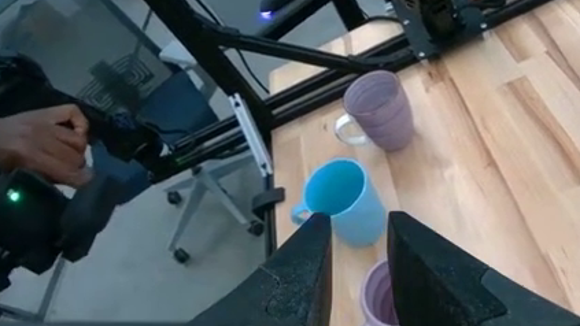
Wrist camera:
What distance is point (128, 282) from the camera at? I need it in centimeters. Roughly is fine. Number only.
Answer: 213
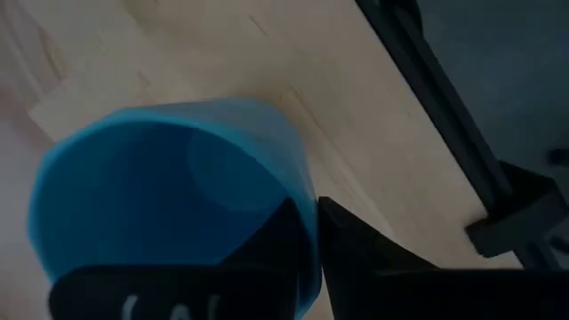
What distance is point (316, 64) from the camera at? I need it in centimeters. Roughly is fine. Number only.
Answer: 17
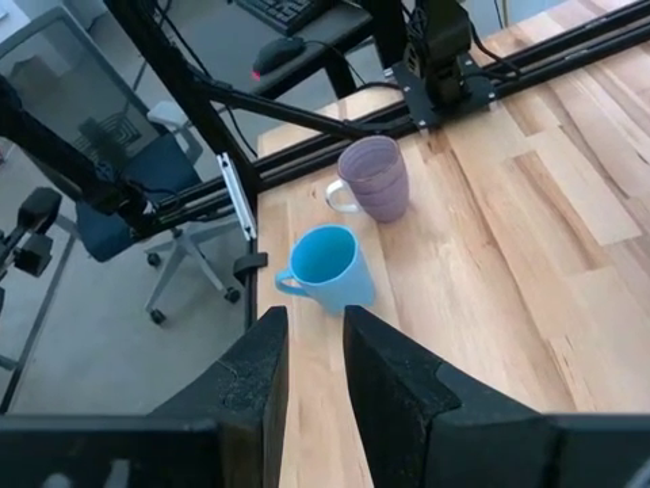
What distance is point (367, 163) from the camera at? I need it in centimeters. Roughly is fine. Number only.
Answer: 61
